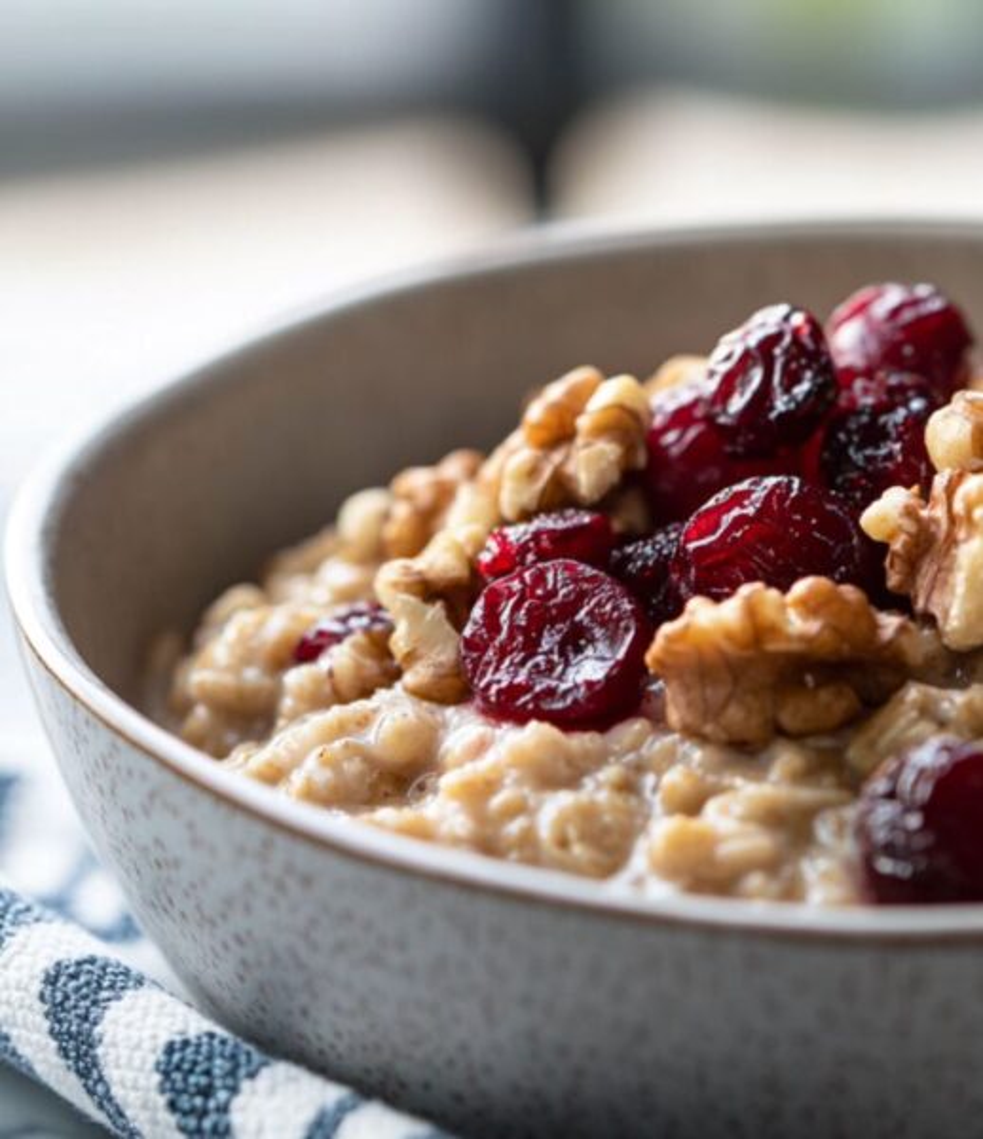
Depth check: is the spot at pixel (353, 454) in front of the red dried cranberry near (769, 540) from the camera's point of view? No
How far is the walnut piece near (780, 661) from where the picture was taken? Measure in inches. Approximately 11 in.
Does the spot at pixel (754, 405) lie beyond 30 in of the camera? No
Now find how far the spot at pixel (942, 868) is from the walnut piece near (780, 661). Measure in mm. Approximately 33 mm.
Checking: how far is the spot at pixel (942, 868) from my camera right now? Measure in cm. That's 27 cm.
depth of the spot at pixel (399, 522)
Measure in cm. Depth: 35 cm.
